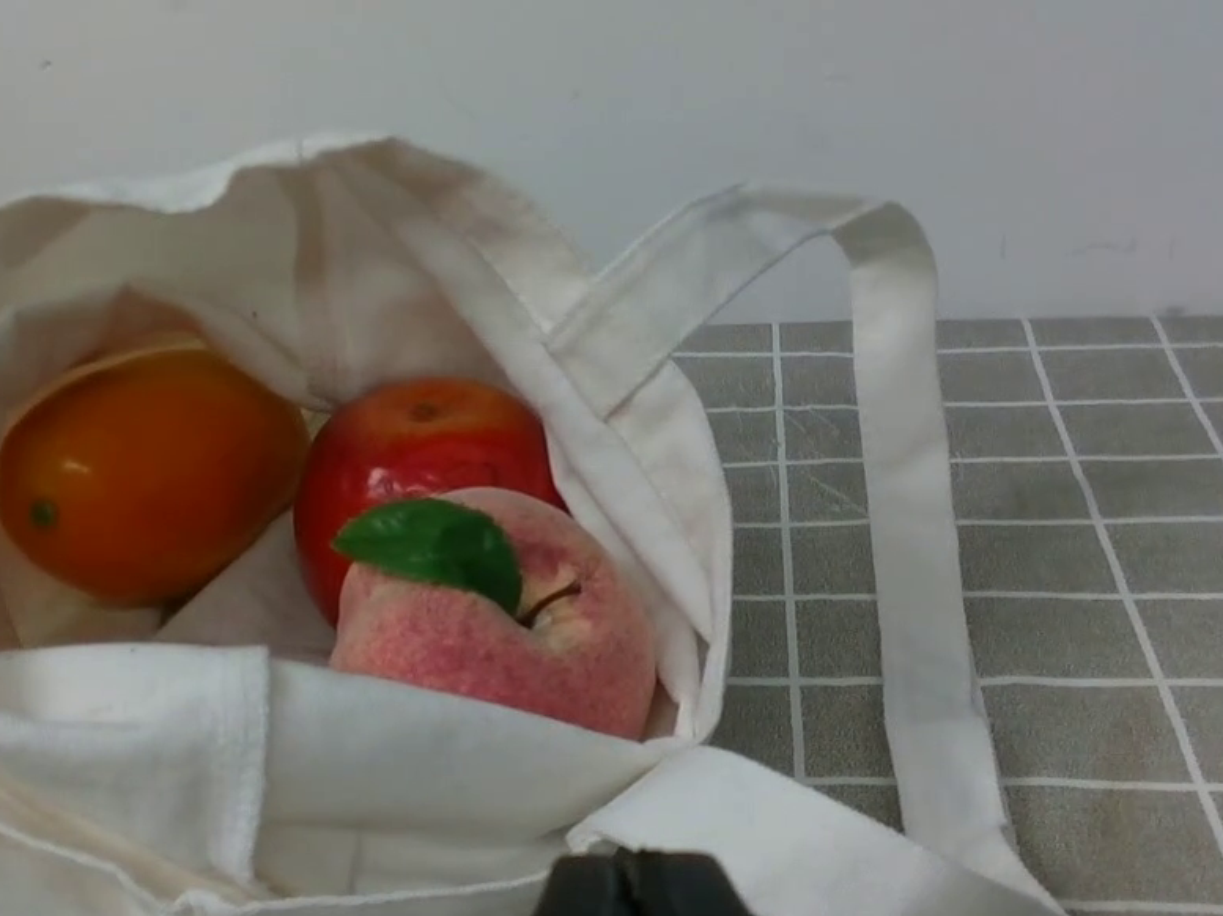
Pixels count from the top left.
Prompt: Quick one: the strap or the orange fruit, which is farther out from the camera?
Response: the orange fruit

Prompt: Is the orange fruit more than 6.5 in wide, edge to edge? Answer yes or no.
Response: no

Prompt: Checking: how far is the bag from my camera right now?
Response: 10 in

